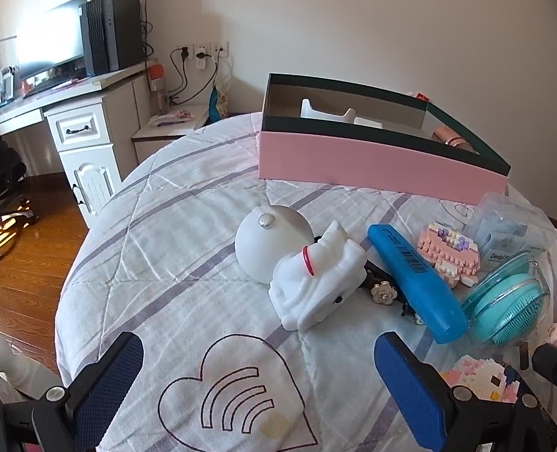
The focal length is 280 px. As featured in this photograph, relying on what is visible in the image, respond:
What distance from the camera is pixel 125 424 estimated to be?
0.087 m

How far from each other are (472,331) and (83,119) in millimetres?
1175

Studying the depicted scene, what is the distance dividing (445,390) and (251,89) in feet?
4.811

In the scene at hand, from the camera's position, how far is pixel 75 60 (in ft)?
3.200

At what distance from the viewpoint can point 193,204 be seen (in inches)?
8.25

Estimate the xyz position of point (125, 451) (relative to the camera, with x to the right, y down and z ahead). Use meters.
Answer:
(-0.065, 0.097, 0.077)

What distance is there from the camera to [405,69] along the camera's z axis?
121.3 centimetres

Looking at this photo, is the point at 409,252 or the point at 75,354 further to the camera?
the point at 409,252

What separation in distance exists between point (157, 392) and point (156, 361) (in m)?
0.016

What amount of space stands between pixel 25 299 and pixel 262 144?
4.369 feet

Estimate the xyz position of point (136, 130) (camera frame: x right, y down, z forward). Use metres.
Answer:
(-0.616, -0.442, 1.075)

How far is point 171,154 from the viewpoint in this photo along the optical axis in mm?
277

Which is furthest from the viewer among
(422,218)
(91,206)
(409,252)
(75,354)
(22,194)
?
(22,194)

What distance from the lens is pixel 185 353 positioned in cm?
11.8

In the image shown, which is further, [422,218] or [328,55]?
[328,55]

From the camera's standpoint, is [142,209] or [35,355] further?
[35,355]

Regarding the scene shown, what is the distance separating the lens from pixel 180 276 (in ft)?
0.509

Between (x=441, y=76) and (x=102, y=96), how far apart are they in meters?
1.637

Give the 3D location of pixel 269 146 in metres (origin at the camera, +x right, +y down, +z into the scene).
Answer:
(-0.007, -0.068, 0.234)

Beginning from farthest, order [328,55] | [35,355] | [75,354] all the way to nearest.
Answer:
1. [328,55]
2. [35,355]
3. [75,354]

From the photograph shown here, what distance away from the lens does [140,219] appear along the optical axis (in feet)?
0.624

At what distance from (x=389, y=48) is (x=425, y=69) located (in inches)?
9.43

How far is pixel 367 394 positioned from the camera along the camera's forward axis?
10.9 cm
